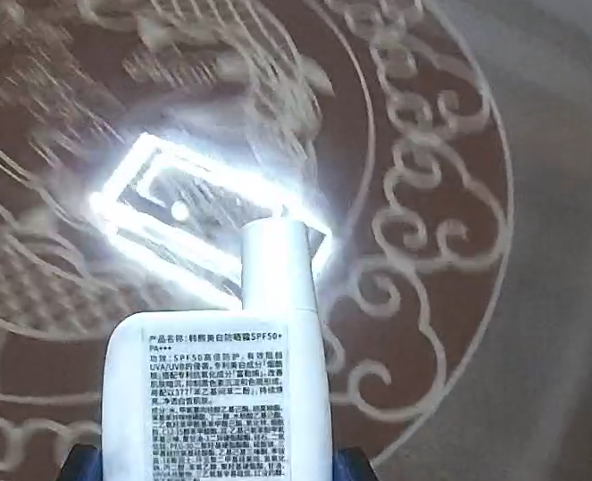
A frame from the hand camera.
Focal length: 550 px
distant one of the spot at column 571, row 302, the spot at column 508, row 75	spot at column 508, row 75
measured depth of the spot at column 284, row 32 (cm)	25
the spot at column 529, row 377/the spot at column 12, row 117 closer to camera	spot at column 529, row 377
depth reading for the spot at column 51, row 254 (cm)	19
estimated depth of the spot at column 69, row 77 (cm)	23
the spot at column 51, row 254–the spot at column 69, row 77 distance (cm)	9
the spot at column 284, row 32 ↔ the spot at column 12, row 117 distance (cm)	13
